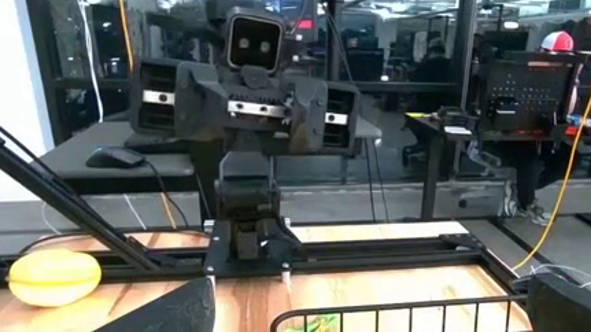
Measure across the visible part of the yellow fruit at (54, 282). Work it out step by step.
Physical span ≈ 7.0 cm
Edge pixels: (54, 250), (54, 306)
Span in the image = 306 - 250 = 56 px
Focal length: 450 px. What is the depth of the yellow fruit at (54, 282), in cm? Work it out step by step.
Depth = focal length × physical span / span in the image = 450 × 7.0 / 56 = 56.2 cm
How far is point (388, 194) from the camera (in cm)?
345.9
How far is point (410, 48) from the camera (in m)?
3.432
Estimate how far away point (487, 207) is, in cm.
315.7
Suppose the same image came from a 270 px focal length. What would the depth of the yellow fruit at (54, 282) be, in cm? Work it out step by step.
Depth = focal length × physical span / span in the image = 270 × 7.0 / 56 = 33.8 cm
